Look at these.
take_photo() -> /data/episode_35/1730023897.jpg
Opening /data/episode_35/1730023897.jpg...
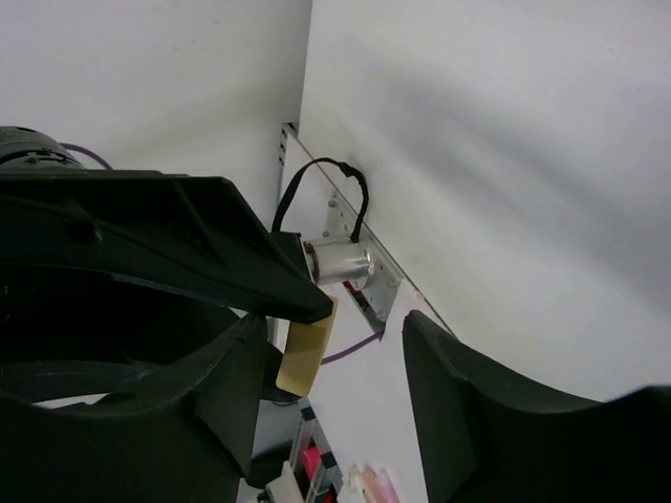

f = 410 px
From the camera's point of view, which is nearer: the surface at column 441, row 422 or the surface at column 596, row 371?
The surface at column 441, row 422.
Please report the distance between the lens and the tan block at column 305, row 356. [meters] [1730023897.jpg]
Roughly 0.145 m.
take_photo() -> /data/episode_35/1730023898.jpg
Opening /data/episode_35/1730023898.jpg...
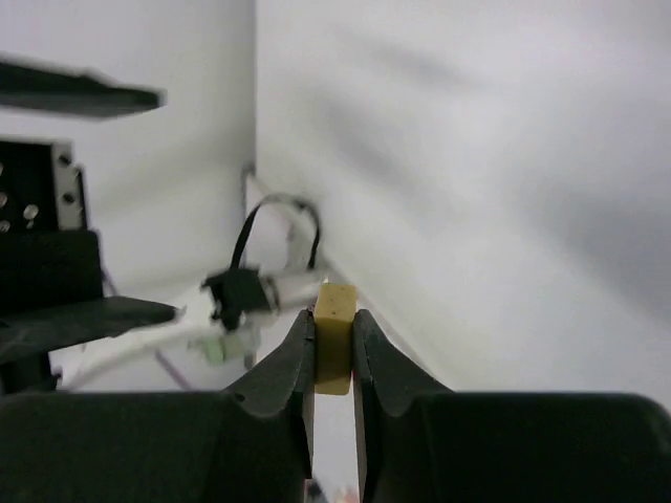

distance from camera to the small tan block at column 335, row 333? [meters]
Roughly 0.126 m.
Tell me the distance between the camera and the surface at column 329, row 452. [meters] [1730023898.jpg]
Roughly 0.751 m.
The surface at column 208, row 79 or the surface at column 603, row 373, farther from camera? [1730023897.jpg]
The surface at column 208, row 79.
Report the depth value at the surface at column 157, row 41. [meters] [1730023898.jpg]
Roughly 0.659 m.
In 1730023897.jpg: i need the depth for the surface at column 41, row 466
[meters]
Roughly 0.040 m.
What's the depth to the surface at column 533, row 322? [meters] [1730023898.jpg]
Roughly 0.322 m.
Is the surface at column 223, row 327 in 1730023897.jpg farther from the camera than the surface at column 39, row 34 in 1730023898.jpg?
No.
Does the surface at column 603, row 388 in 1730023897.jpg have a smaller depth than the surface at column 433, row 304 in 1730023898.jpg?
Yes.
